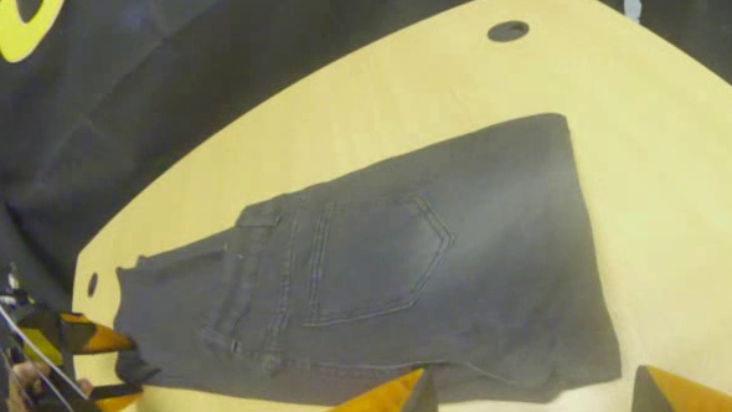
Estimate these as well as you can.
In this photo, does pixel (691,34) lie less than 0.9 meters from the point the shot was taken from? Answer yes or no.
Yes

In this photo, does the jeans at (406,264) lie less than 0.1 meters from the point the shot was taken from? Answer yes or no.
No

In this photo, does pixel (557,86) lie less than 0.2 meters from the point the shot was taken from? Answer yes or no.
No

In this photo, does pixel (531,159) lie less than 0.1 meters from the point the shot was taken from? Answer yes or no.
No

In this photo, does pixel (627,114) lie less than 0.1 meters from the point the shot was taken from? Answer yes or no.
No

In this photo, does pixel (566,22) lie less than 0.2 meters from the point the shot was taken from? Answer yes or no.
No

Give the depth of pixel (474,345) relative to the camera.
0.184 meters

Is pixel (525,266) less than 0.5 meters away from where the picture was taken? Answer yes or no.
Yes

